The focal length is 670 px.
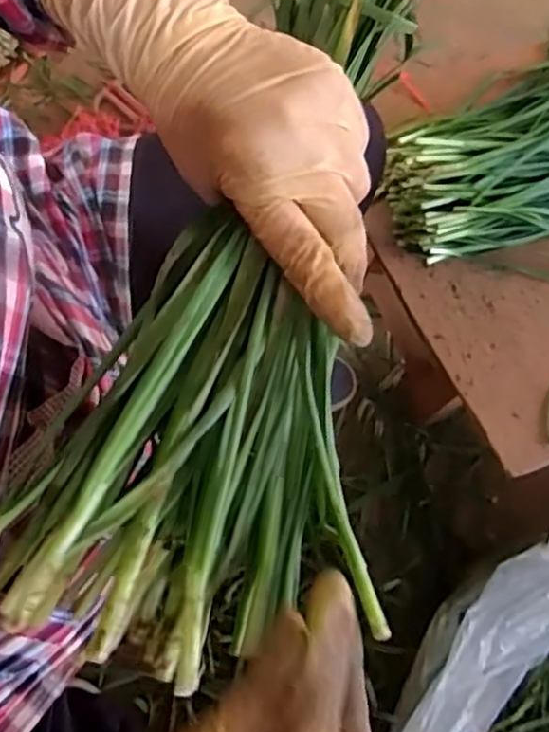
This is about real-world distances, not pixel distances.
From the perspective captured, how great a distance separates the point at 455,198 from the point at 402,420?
33.2cm

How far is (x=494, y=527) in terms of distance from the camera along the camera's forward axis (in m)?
0.845

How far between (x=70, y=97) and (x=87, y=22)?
78.5cm

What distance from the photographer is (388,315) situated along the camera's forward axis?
2.813 ft

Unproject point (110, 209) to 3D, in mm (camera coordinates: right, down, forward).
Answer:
(-120, -115, 470)

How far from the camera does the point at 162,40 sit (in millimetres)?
273

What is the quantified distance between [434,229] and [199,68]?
398 mm

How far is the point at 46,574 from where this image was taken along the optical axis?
0.226 meters

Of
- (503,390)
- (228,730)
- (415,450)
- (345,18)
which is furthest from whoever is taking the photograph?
(415,450)

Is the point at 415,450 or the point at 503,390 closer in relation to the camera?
the point at 503,390

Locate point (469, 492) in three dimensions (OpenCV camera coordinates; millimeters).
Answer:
(235, 149, 851)

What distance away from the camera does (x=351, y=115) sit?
0.275 metres

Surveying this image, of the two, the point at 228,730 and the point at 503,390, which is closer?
the point at 228,730

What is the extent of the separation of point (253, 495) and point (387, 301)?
1.986 ft

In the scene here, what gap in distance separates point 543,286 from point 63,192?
18.36 inches

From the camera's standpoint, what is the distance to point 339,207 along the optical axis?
0.269 m

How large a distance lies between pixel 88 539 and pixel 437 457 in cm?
68.3

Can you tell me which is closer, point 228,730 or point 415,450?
point 228,730

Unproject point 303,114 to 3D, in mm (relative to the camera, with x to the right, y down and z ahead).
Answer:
(11, -100, 257)

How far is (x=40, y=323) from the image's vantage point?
33.3 centimetres

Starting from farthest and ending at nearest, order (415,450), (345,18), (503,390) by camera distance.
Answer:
(415,450)
(503,390)
(345,18)

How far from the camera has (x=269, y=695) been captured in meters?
0.247

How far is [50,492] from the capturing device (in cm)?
26.0
